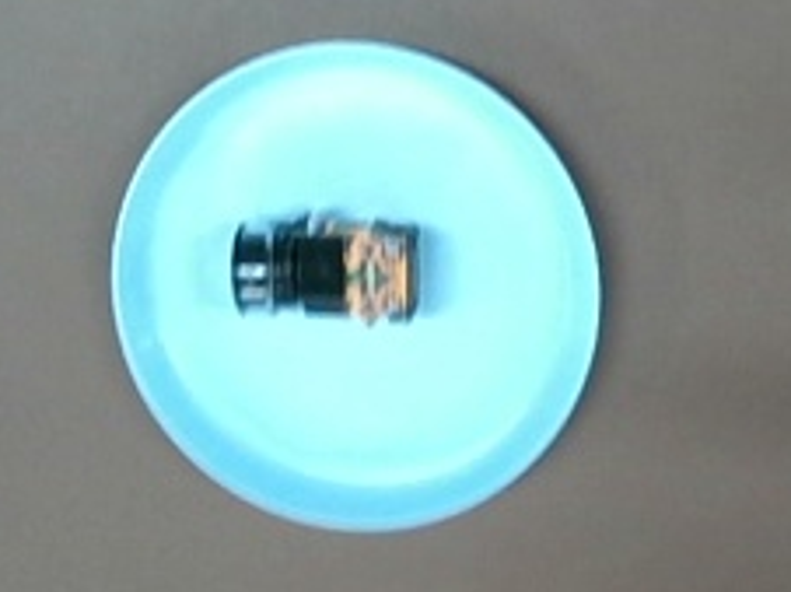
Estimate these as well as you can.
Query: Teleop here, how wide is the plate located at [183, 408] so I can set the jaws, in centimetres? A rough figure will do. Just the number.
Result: 19
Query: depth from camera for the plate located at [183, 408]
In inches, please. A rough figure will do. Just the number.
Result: 21
